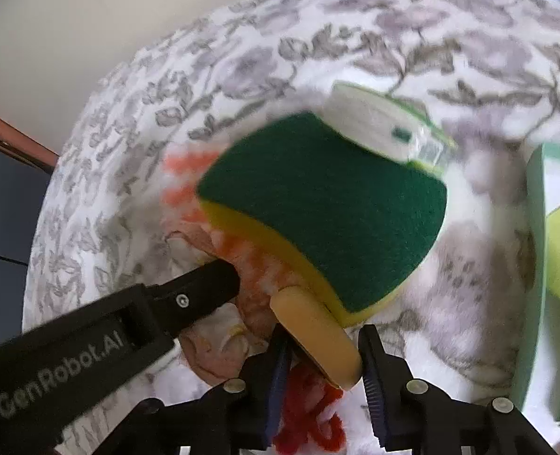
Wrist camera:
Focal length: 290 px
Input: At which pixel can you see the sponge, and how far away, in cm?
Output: (326, 207), 11 cm
